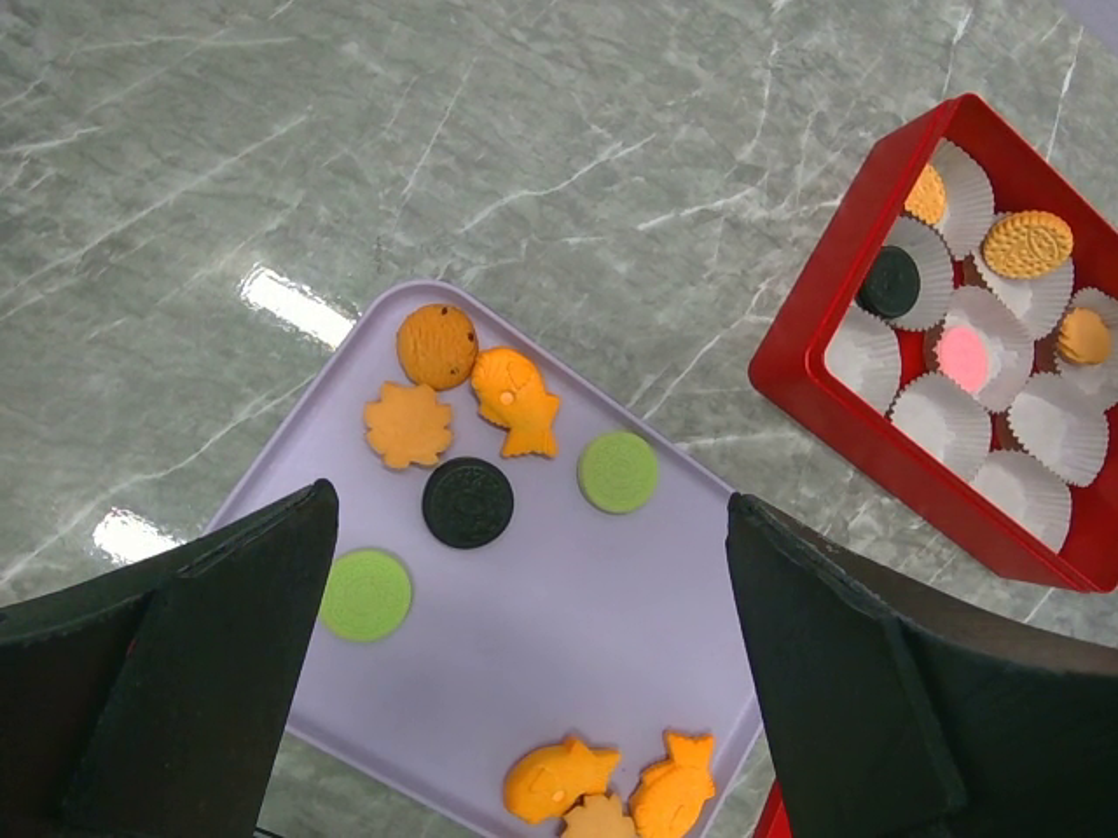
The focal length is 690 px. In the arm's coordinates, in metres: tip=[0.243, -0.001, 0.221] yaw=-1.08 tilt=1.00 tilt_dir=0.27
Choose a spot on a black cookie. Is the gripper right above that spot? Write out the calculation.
Black cookie: at (467, 496)
Going straight down, the gripper lands at: (417, 488)
Gap right in the image ≈ 0.024 m
Gap up in the image ≈ -0.004 m
Image right, in the arm's axes = (cos(yaw), sin(yaw)) = (cos(-1.08), sin(-1.08)) = (0.471, -0.882)
Image up, in the arm's axes = (-sin(yaw), cos(yaw)) = (0.882, 0.471)
Move = gap right × image right + gap up × image up = 0.024 × (0.471, -0.882) + (-0.004) × (0.882, 0.471) = (0.008, -0.023) m
Goal = tip + move = (0.243, -0.001) + (0.008, -0.023) = (0.251, -0.024) m
Length of the move = √(0.008² + (-0.023)²) = 0.024 m
Lined up (within 0.02 m)? 0.024 ≥ 0.02, so no
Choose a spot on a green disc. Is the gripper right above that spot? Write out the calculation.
Green disc: at (367, 601)
Going straight down, the gripper lands at: (417, 488)
Gap right in the image ≈ -0.022 m
Gap up in the image ≈ -0.054 m
Image right, in the arm's axes = (cos(yaw), sin(yaw)) = (cos(-1.08), sin(-1.08)) = (0.471, -0.882)
Image up, in the arm's axes = (-sin(yaw), cos(yaw)) = (0.882, 0.471)
Move = gap right × image right + gap up × image up = -0.022 × (0.471, -0.882) + (-0.054) × (0.882, 0.471) = (-0.058, -0.006) m
Goal = tip + move = (0.243, -0.001) + (-0.058, -0.006) = (0.185, -0.007) m
Length of the move = √((-0.058)² + (-0.006)²) = 0.058 m
Lined up (within 0.02 m)? 0.058 ≥ 0.02, so no
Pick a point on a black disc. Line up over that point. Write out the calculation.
Black disc: at (891, 288)
Going straight down, the gripper lands at: (417, 488)
Gap right in the image ≈ 0.283 m
Gap up in the image ≈ 0.126 m
Image right, in the arm's axes = (cos(yaw), sin(yaw)) = (cos(-1.08), sin(-1.08)) = (0.471, -0.882)
Image up, in the arm's axes = (-sin(yaw), cos(yaw)) = (0.882, 0.471)
Move = gap right × image right + gap up × image up = 0.283 × (0.471, -0.882) + 0.126 × (0.882, 0.471) = (0.244, -0.190) m
Goal = tip + move = (0.243, -0.001) + (0.244, -0.190) = (0.487, -0.191) m
Length of the move = √(0.244² + (-0.190)²) = 0.309 m
Lined up before the move (within 0.02 m)? 0.309 ≥ 0.02, so no
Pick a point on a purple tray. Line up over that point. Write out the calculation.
Purple tray: at (537, 636)
Going straight down, the gripper lands at: (417, 488)
Gap right in the image ≈ 0.065 m
Gap up in the image ≈ -0.077 m
Image right, in the arm's axes = (cos(yaw), sin(yaw)) = (cos(-1.08), sin(-1.08)) = (0.471, -0.882)
Image up, in the arm's axes = (-sin(yaw), cos(yaw)) = (0.882, 0.471)
Move = gap right × image right + gap up × image up = 0.065 × (0.471, -0.882) + (-0.077) × (0.882, 0.471) = (-0.037, -0.094) m
Goal = tip + move = (0.243, -0.001) + (-0.037, -0.094) = (0.206, -0.095) m
Length of the move = √((-0.037)² + (-0.094)²) = 0.101 m
Lined up before the move (within 0.02 m)? 0.101 ≥ 0.02, so no
